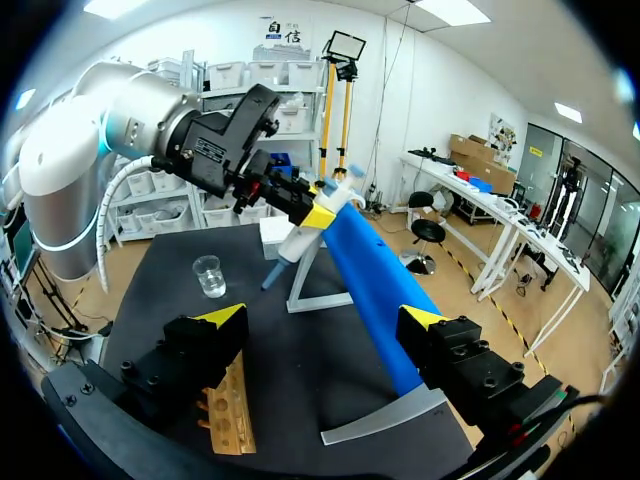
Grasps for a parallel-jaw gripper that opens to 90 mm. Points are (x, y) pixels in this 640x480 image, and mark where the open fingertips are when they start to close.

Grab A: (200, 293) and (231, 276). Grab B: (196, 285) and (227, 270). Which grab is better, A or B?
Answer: B

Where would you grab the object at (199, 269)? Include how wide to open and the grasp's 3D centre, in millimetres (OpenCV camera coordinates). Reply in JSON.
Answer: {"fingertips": [[193, 280], [225, 268]], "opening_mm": 86, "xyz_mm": [-264, 94, 426]}

